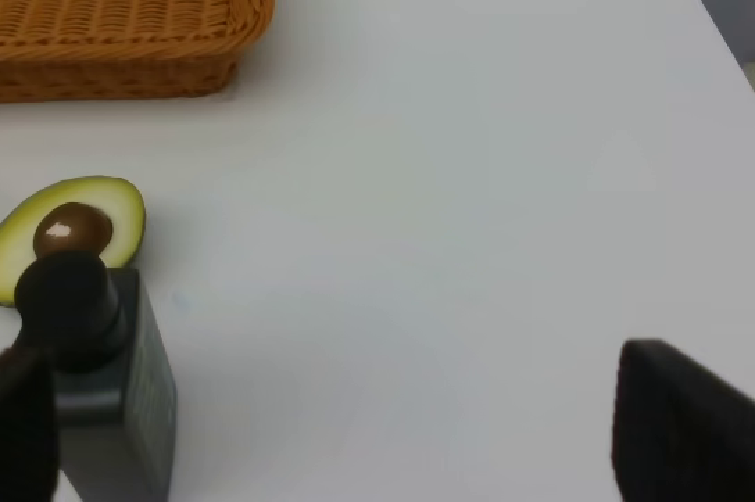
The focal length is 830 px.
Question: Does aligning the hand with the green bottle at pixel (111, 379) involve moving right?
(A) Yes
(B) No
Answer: B

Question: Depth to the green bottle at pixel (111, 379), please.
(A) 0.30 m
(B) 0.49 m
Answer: A

